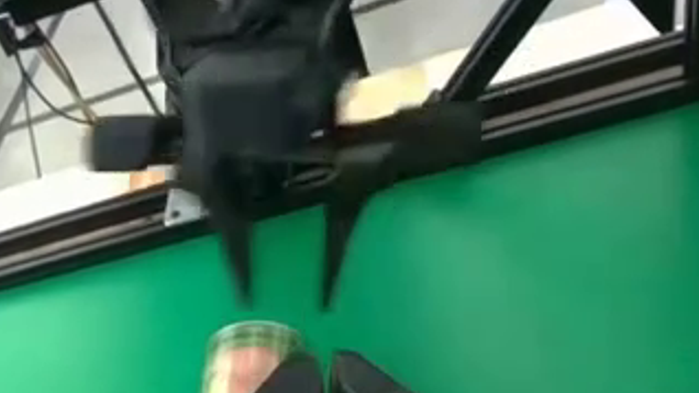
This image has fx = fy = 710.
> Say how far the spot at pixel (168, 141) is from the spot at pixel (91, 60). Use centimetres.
301.7 centimetres
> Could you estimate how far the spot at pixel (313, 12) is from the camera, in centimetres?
31.8 centimetres
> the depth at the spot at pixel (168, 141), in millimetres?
340 millimetres
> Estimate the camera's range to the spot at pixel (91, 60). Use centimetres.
310.5 centimetres
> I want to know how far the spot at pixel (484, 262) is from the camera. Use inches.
19.8 inches
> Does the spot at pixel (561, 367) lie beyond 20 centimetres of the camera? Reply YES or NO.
YES
